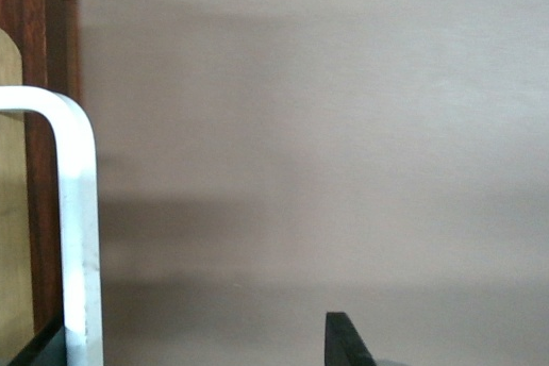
**Question:** What move do the gripper fingers need, in their own frame, to reach the white bar near (76,163)? Roughly is fine. Use a full sentence.
**Answer:** The TCP reaches the white bar near (76,163) after a tool-frame translation of 4 cm left, 7 cm up and 4 cm back.

